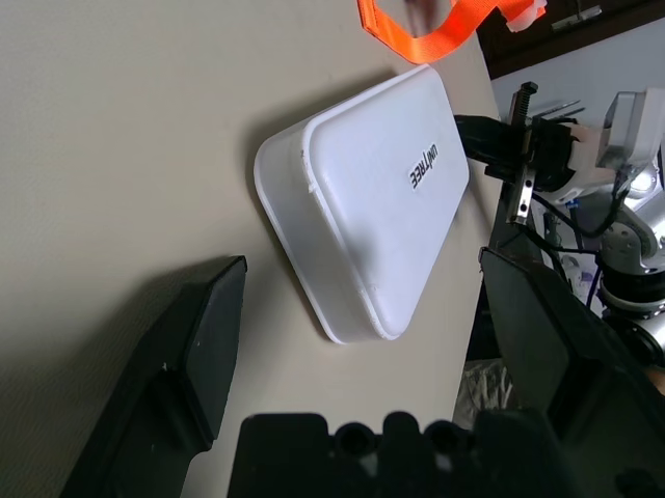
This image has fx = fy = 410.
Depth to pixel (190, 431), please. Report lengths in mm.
Measured from the camera, pixel (190, 431) is 87 mm away.

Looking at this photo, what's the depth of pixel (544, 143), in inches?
The range from the camera to pixel (544, 143) is 13.5 in.

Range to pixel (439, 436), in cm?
Along the camera's viewing axis, pixel (439, 436) is 6.6 cm out.

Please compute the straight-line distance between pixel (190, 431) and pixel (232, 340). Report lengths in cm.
The actual distance between pixel (190, 431) and pixel (232, 340) is close to 2.6 cm.

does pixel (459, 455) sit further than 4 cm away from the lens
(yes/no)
yes

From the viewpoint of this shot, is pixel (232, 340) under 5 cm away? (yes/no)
no

